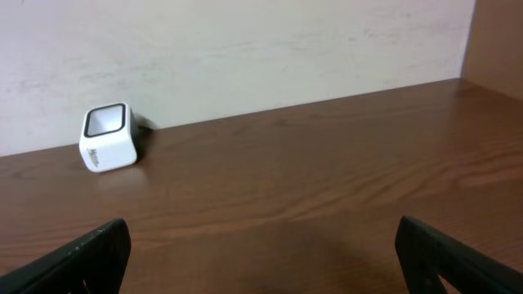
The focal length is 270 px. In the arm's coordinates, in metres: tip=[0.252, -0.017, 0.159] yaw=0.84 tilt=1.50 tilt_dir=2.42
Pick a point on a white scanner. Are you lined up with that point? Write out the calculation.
White scanner: pixel (108, 136)
Going straight down, the gripper lands: below the picture
Error right in the picture: about -0.280 m
Error up in the picture: about 0.338 m
Picture right, in the arm's axes = (cos(yaw), sin(yaw)) = (cos(0.84), sin(0.84)) = (0.667, 0.745)
Picture up, in the arm's axes = (-sin(yaw), cos(yaw)) = (-0.745, 0.667)
Move = error right * picture right + error up * picture up = -0.280 * (0.667, 0.745) + 0.338 * (-0.745, 0.667) = (-0.439, 0.017) m
Target = tip + move = (0.252, -0.017) + (-0.439, 0.017) = (-0.187, 0.000) m
Distance to move = sqrt((-0.439)^2 + 0.017^2) = 0.439 m
Lined up (within 0.02 m)? 0.439 >= 0.02, so no
